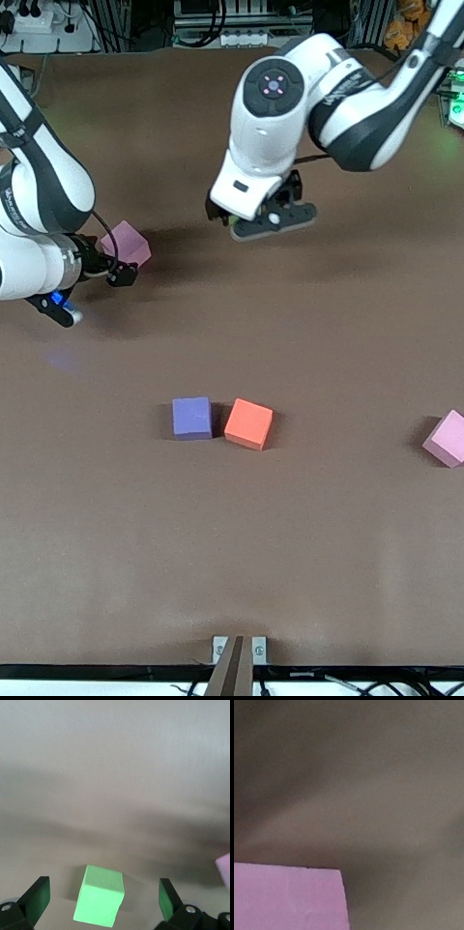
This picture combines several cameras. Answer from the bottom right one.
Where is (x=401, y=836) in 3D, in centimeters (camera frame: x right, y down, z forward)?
(1.9, 0.8, 18.0)

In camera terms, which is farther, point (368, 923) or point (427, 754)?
point (368, 923)

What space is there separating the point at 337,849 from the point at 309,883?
1.7 centimetres

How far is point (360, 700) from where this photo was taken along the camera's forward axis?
13.5cm

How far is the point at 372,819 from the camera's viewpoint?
0.171 meters

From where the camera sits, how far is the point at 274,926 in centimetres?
15.9

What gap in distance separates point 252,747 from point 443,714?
0.058 meters

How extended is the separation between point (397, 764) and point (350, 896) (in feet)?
0.237

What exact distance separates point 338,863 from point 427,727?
6.7 cm

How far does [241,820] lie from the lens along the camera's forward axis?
161mm

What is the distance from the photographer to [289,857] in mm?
179

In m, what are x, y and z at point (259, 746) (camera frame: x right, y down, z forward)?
(-0.027, -0.021, 0.140)

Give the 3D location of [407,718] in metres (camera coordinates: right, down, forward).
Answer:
(0.017, -0.029, 0.143)

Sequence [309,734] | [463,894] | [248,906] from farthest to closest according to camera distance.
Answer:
[463,894], [248,906], [309,734]

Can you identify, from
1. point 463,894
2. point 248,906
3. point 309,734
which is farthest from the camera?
point 463,894

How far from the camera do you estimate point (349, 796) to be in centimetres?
16.1

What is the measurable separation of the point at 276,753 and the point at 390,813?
0.163 ft

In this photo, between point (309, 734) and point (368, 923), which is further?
point (368, 923)

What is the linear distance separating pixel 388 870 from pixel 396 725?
0.231 ft

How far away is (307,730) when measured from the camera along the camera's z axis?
139mm

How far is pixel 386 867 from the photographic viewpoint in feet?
0.631

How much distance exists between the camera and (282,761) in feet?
0.478
